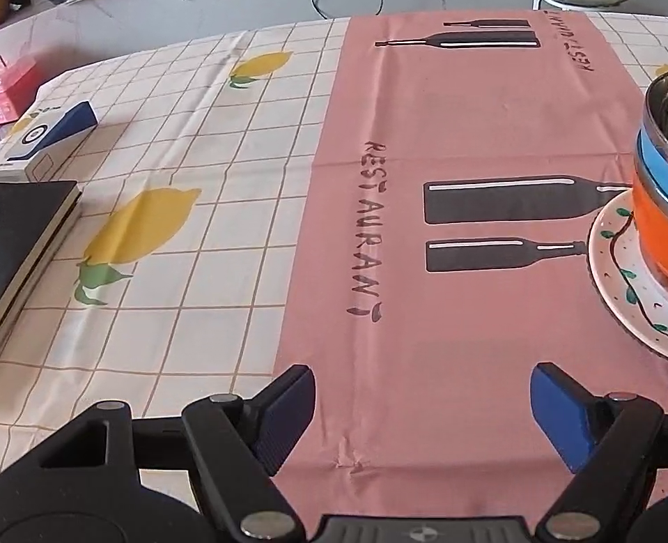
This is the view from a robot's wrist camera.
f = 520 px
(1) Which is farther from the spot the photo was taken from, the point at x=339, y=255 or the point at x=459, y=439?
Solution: The point at x=339, y=255
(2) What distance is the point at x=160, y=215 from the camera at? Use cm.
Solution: 38.2 centimeters
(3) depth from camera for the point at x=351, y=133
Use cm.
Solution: 40.9 centimeters
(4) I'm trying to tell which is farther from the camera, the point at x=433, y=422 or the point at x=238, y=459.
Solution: The point at x=433, y=422
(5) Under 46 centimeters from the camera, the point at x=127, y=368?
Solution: Yep
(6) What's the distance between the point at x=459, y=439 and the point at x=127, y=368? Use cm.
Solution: 19.4 centimeters
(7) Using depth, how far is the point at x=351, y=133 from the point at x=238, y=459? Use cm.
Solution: 35.9 centimeters
